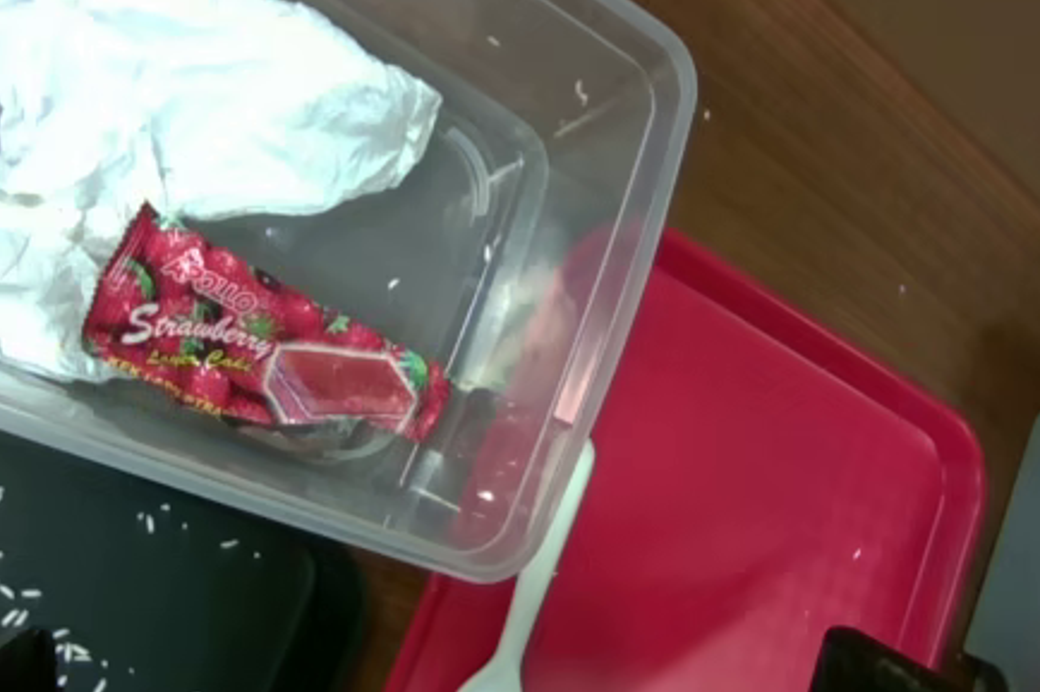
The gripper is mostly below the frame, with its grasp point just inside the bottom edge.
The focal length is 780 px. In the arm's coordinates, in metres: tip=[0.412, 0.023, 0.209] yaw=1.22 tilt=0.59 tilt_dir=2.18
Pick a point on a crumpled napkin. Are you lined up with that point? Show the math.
Crumpled napkin: at (152, 104)
Going straight down, the gripper lands at: (281, 528)
Error right in the image ~ -0.032 m
Error up in the image ~ 0.134 m
Image right, in the arm's axes = (cos(yaw), sin(yaw)) = (cos(1.22), sin(1.22)) = (0.344, 0.939)
Image up, in the arm's axes = (-sin(yaw), cos(yaw)) = (-0.939, 0.344)
Move = error right * image right + error up * image up = -0.032 * (0.344, 0.939) + 0.134 * (-0.939, 0.344) = (-0.137, 0.016) m
Target = tip + move = (0.412, 0.023) + (-0.137, 0.016) = (0.275, 0.039) m
Length of the move = sqrt((-0.137)**2 + 0.016**2) = 0.138 m
Lined up (within 0.02 m)? 0.138 >= 0.02, so no
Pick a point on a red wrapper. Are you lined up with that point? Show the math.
Red wrapper: at (260, 341)
Going straight down, the gripper lands at: (281, 528)
Error right in the image ~ 0.007 m, after correcting for the viewing angle (in raw pixels, the point is left of the landing spot)
Error up in the image ~ 0.055 m
Image right, in the arm's axes = (cos(yaw), sin(yaw)) = (cos(1.22), sin(1.22)) = (0.344, 0.939)
Image up, in the arm's axes = (-sin(yaw), cos(yaw)) = (-0.939, 0.344)
Move = error right * image right + error up * image up = 0.007 * (0.344, 0.939) + 0.055 * (-0.939, 0.344) = (-0.049, 0.025) m
Target = tip + move = (0.412, 0.023) + (-0.049, 0.025) = (0.363, 0.048) m
Length of the move = sqrt((-0.049)**2 + 0.025**2) = 0.055 m
Lined up (within 0.02 m)? 0.055 >= 0.02, so no
